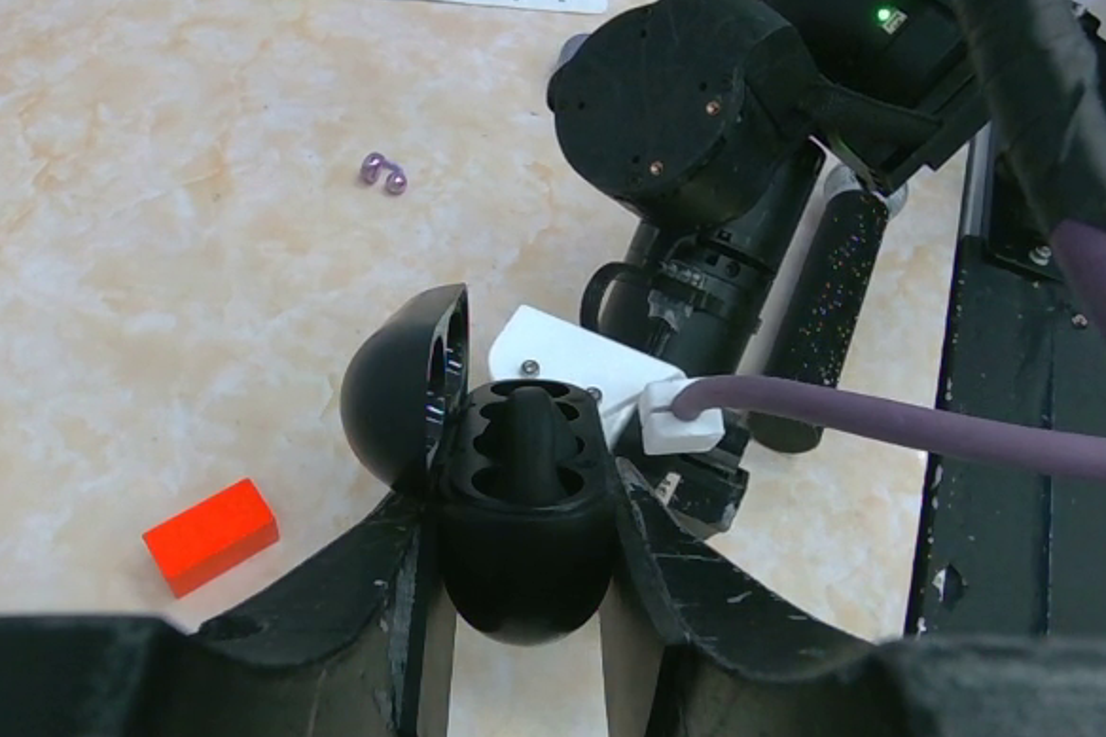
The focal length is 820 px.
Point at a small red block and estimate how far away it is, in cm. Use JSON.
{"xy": [224, 529], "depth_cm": 35.0}
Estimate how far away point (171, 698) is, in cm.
3.6
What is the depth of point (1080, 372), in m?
0.503
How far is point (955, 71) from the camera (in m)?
0.261
